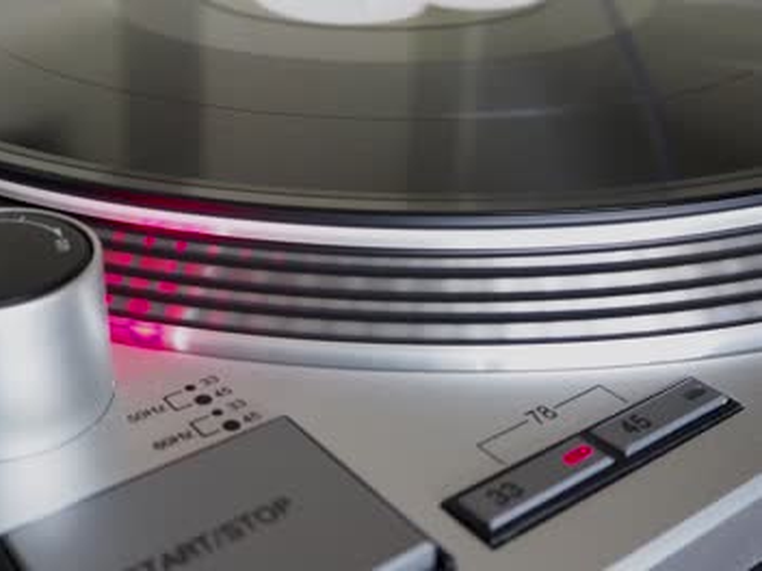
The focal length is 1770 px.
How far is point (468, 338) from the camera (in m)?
0.228
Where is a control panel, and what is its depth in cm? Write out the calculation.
Pixel: (587, 461)
Opposite edges: (464, 522), (721, 394)
Size in the image = sqrt((721 - 464)^2 + (522 - 394)^2) = 287 px
Actual size: about 3.4 cm
Depth = focal length * actual size / size in the image = 1770 * 3.4 / 287 = 21.0 cm
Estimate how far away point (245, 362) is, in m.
0.231
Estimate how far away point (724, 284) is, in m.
0.232
